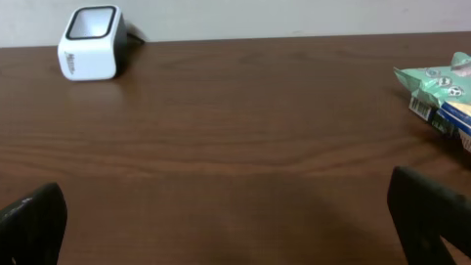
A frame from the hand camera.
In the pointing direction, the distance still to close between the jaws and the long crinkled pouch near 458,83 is 25cm.
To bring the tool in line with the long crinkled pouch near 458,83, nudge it right.
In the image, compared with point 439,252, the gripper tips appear higher.
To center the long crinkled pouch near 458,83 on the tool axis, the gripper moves 26cm to the right and 7cm down.
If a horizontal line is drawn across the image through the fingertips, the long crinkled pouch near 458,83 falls above it.
